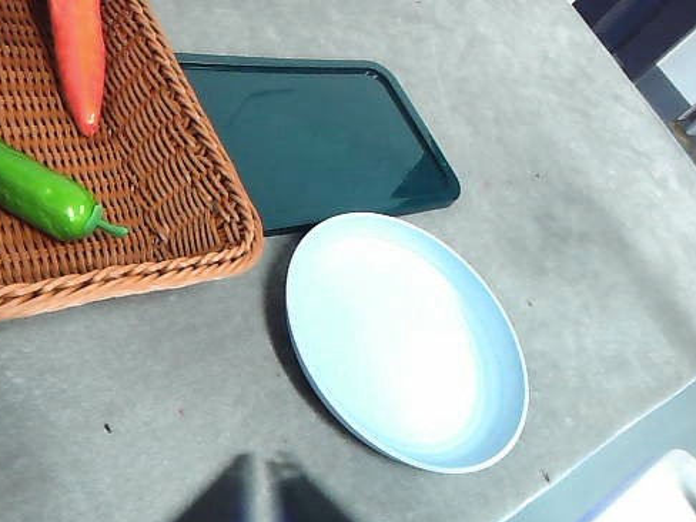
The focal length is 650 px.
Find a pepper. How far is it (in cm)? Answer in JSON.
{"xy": [42, 196], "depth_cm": 33.5}
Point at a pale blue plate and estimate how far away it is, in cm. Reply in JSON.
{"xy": [405, 343], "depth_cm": 46.7}
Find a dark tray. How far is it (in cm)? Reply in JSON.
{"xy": [327, 139], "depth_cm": 53.3}
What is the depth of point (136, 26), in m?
0.412
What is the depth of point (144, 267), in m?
0.313
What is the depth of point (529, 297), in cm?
56.9
